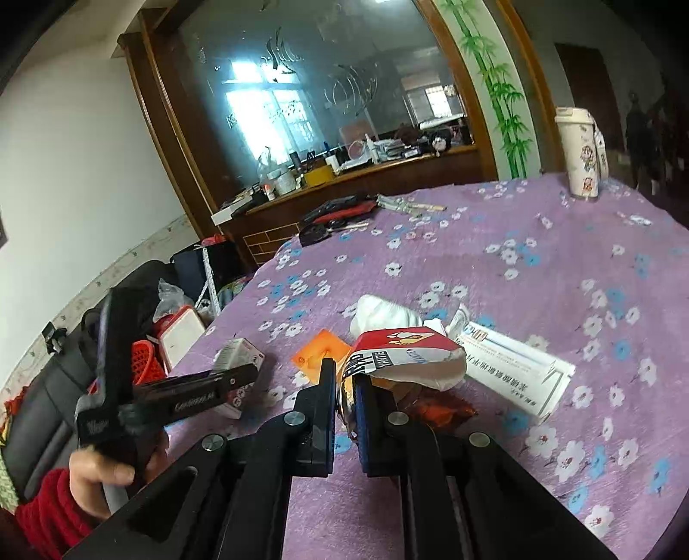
Prompt: is the spot at (163, 322) closer than 40 centimeters to the camera
Yes or no?
Response: No.

Prompt: Tell me how much more distant the spot at (444, 168) is than the spot at (276, 329). (Unit: centimetres) Leave out the unit.
Response: 34.2

Prompt: What's the distance between the spot at (444, 168) and the spot at (263, 141) in centimetres? Leave out the unit.
Response: 82.8

Prompt: Roughly how much farther back than the spot at (232, 396) is the spot at (263, 141) in centimetres? Leave out the unit.
Response: 81.8

Prompt: Distance of the spot at (454, 305) from the lens in centimetres? Leave out the unit.
Response: 26.1

Prompt: What is the distance between the camera and the spot at (126, 410) in centimetres? Leave out the unit.
Response: 11.4

Prompt: Measure the spot at (276, 329) to the spot at (163, 322), straight line. (Unit: centimetres) Leave out the unit.
Response: 96.7

